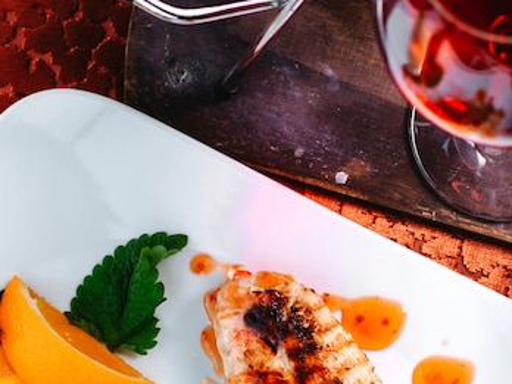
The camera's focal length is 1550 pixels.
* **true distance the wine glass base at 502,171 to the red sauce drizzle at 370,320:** 85 millimeters
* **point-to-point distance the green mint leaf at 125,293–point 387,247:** 112 millimeters
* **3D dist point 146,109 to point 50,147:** 44 millimeters
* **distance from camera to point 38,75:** 688 millimeters
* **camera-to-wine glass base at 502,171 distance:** 660 millimeters
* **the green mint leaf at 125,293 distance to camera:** 649 millimeters
